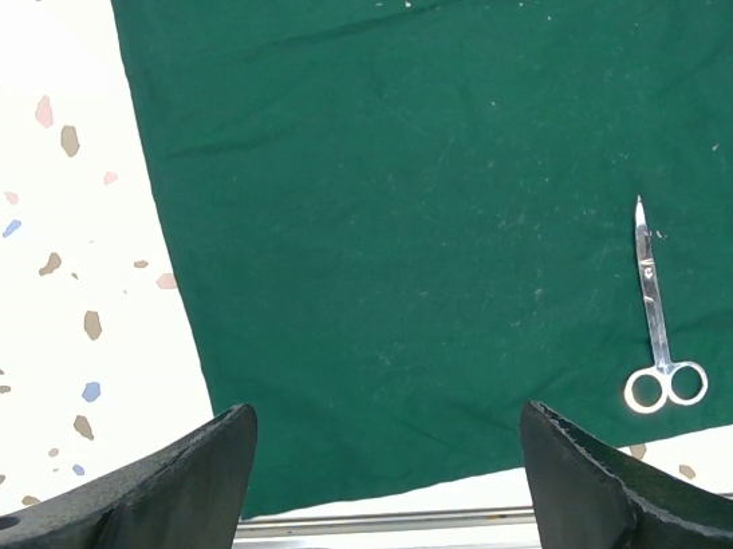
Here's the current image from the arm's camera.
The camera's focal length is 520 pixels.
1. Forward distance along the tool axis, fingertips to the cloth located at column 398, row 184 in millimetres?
approx. 203 mm
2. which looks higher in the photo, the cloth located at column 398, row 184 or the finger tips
the cloth located at column 398, row 184
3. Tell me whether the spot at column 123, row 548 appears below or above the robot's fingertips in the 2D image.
below
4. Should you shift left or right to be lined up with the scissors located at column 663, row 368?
right
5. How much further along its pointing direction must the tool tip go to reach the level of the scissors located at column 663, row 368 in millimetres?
approx. 119 mm
